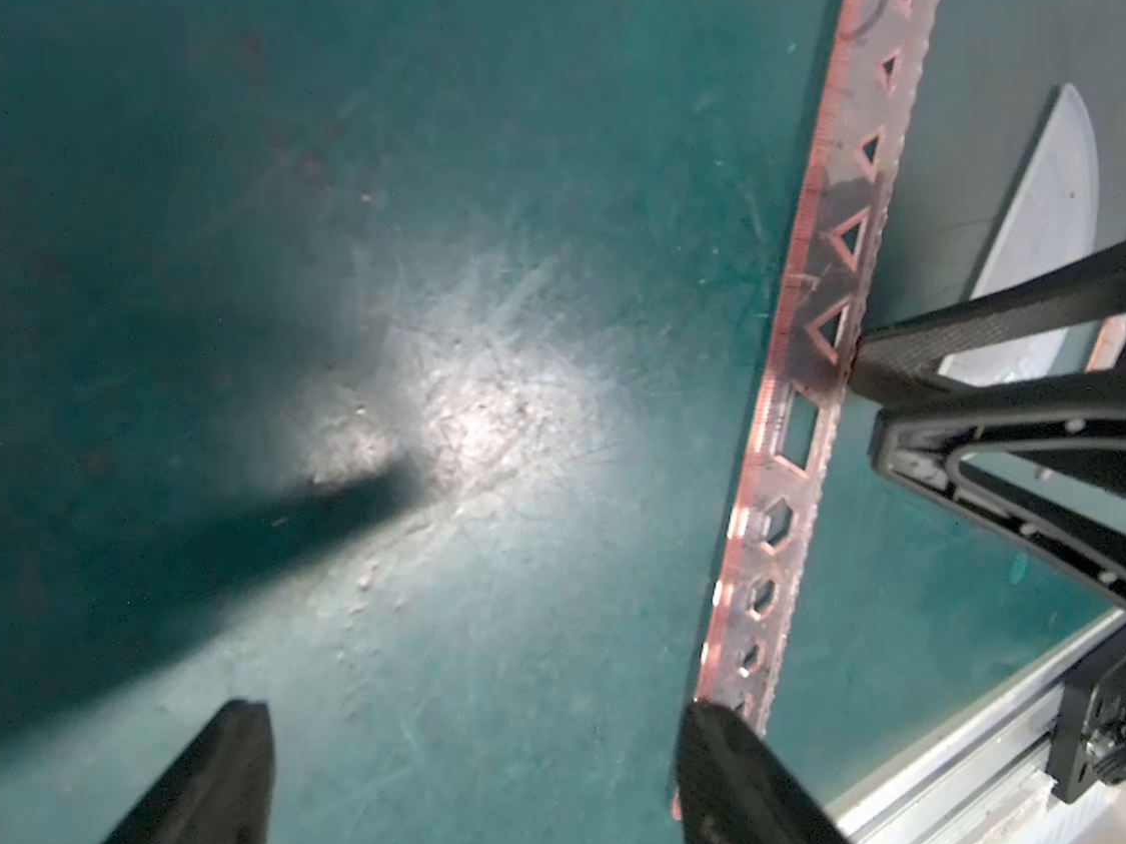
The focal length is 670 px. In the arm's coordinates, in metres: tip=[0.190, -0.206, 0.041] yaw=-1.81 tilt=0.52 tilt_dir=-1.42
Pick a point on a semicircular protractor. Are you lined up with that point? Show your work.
Semicircular protractor: pixel (1036, 230)
Spot straight below the gripper: (395, 613)
Gap right in the image ≈ 0.198 m
Gap up in the image ≈ 0.057 m
Image right, in the arm's axes = (cos(yaw), sin(yaw)) = (cos(-1.81), sin(-1.81)) = (-0.237, -0.972)
Image up, in the arm's axes = (-sin(yaw), cos(yaw)) = (0.972, -0.237)
Move = gap right · image right + gap up · image up = 0.198 · (-0.237, -0.972) + 0.057 · (0.972, -0.237) = (0.008, -0.206) m
New position = tip + move = (0.190, -0.206) + (0.008, -0.206) = (0.198, -0.412) m
Distance to move = √(0.008² + (-0.206)²) = 0.206 m
Lined up (within 0.02 m)? 0.206 ≥ 0.02, so no
